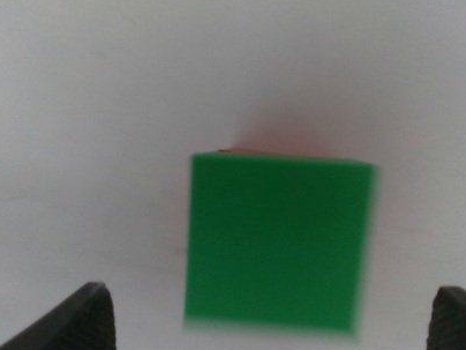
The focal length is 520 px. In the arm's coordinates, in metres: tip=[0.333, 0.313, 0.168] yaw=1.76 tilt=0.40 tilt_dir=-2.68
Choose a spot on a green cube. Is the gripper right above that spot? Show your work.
Green cube: pixel (279, 241)
Going straight down, the gripper lands at: (280, 289)
Offset right in the image ≈ 0.000 m
Offset up in the image ≈ 0.015 m
Image right, in the arm's axes = (cos(yaw), sin(yaw)) = (cos(1.76), sin(1.76)) = (-0.188, 0.982)
Image up, in the arm's axes = (-sin(yaw), cos(yaw)) = (-0.982, -0.188)
Move = offset right · image right + offset up · image up = 0.000 · (-0.188, 0.982) + 0.015 · (-0.982, -0.188) = (-0.015, -0.003) m
New position = tip + move = (0.333, 0.313) + (-0.015, -0.003) = (0.318, 0.310) m
Length of the move = √((-0.015)² + (-0.003)²) = 0.015 m
Lined up (within 0.02 m)? 0.015 < 0.02, so yes
